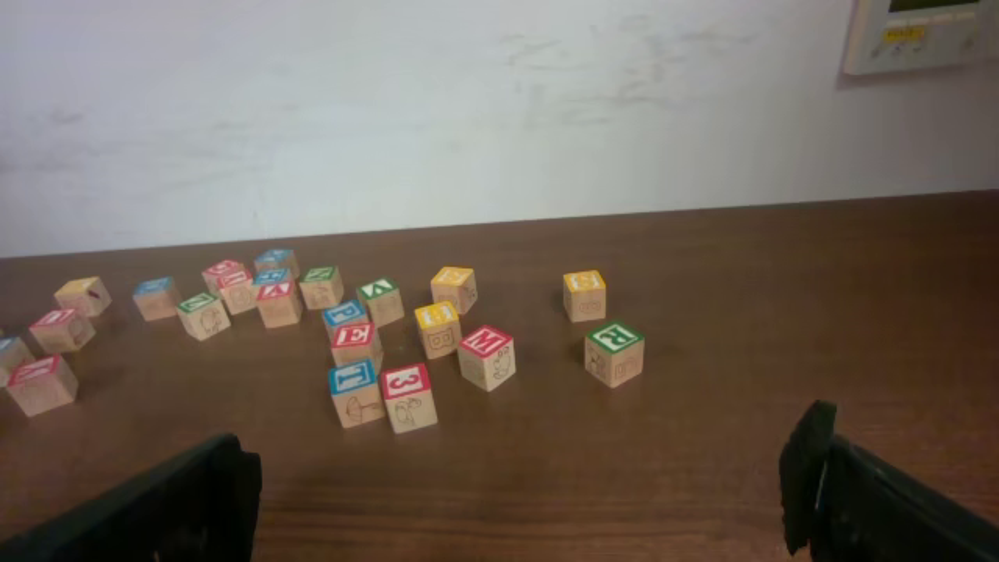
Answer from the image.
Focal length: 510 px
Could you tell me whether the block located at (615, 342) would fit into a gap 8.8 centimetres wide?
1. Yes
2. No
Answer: 1
